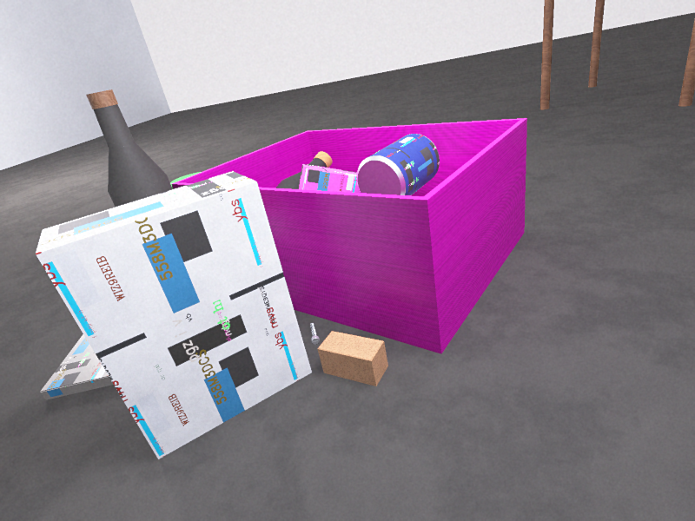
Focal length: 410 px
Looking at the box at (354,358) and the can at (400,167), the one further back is the can.
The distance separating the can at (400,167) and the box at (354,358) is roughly 246 mm.
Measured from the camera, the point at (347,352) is 396 mm away.
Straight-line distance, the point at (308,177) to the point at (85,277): 332 mm.
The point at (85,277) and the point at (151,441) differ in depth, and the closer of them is the point at (85,277).
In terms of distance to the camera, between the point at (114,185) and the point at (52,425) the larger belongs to the point at (114,185).
